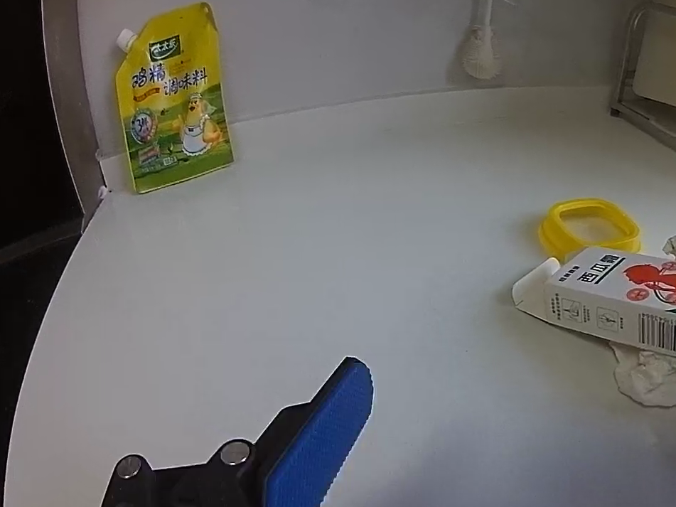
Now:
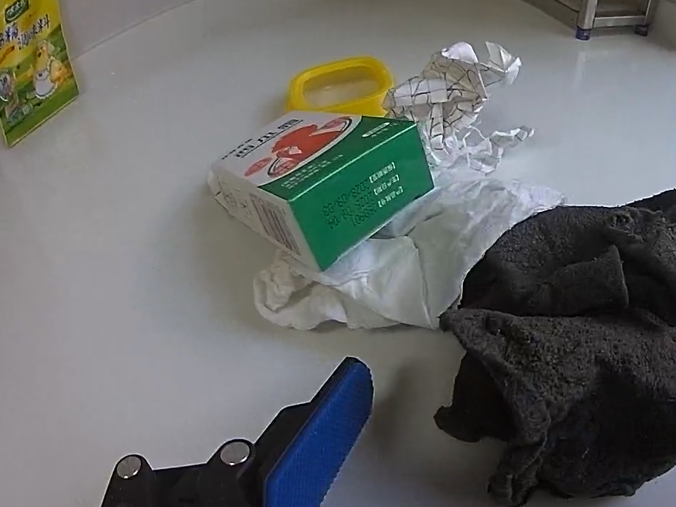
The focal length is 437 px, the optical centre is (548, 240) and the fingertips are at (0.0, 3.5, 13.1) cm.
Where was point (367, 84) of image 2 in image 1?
[597, 221]
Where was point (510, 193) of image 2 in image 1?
out of view
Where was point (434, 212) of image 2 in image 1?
out of view
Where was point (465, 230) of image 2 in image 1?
out of view
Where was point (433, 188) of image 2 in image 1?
out of view
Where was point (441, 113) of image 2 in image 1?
out of view
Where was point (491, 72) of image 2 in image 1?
out of view
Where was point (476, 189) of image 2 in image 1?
out of view
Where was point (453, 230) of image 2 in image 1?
out of view
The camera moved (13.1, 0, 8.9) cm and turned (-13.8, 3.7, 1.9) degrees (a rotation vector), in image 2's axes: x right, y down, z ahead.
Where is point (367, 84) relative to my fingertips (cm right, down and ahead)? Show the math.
Match in image 1: (597, 221)
Lens distortion: too large to triangulate
Depth by eye ~ 24.2 cm
Right of the camera ~ -11.2 cm
Down from the camera ~ -9.7 cm
From the fingertips = (right, down, depth) - fingertips = (-11.2, -9.7, 24.2) - (0.0, 3.5, 13.1) = (-11.2, -13.2, 11.1) cm
Between the fingers? no
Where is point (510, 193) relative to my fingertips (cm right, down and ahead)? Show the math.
Match in image 1: out of view, so can't triangulate
Depth by eye ~ 14.7 cm
Right of the camera = (x - centre x) * depth / focal length = (510 - 548) * 14.7 / 437 = -1.3 cm
Down from the camera = (y - centre y) * depth / focal length = (193 - 240) * 14.7 / 437 = -1.6 cm
From the fingertips = (right, down, depth) - fingertips = (-1.3, -1.6, 14.7) - (0.0, 3.5, 13.1) = (-1.3, -5.1, 1.6) cm
Between the fingers? no
